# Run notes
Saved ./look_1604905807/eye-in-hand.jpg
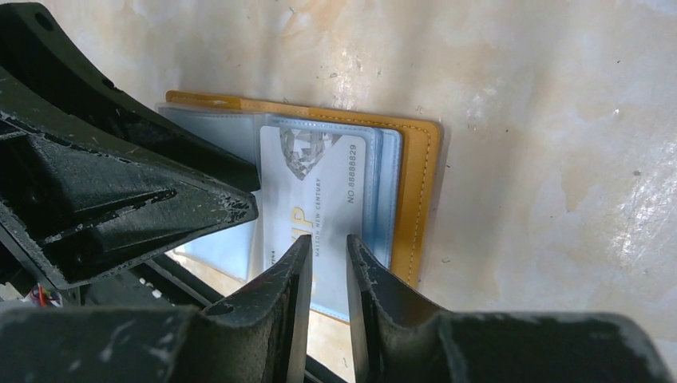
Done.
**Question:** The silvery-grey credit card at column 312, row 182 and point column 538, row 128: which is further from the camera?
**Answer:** the silvery-grey credit card at column 312, row 182

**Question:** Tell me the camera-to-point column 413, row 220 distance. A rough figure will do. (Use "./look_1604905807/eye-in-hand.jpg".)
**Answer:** 6 inches

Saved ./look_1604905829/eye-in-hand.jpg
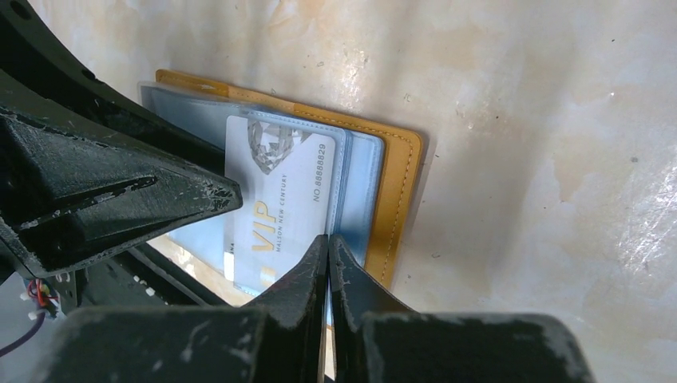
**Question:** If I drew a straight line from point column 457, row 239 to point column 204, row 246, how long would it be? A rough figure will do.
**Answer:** 5 inches

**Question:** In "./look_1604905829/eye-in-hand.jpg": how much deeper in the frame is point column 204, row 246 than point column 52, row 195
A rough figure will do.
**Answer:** 2 inches

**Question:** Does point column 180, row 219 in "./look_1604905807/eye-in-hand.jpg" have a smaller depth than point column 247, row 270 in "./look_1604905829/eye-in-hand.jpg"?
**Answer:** yes

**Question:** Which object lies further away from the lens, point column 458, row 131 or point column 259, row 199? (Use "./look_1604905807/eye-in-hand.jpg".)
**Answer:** point column 259, row 199

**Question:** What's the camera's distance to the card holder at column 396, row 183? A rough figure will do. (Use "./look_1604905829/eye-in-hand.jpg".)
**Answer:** 5 inches

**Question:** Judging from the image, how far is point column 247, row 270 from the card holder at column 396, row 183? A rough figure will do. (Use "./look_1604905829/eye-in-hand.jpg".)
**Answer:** 4 inches

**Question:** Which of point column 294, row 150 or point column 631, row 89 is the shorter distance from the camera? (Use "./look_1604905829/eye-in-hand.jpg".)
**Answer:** point column 631, row 89

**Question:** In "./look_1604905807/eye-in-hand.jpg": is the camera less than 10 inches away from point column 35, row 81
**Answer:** yes

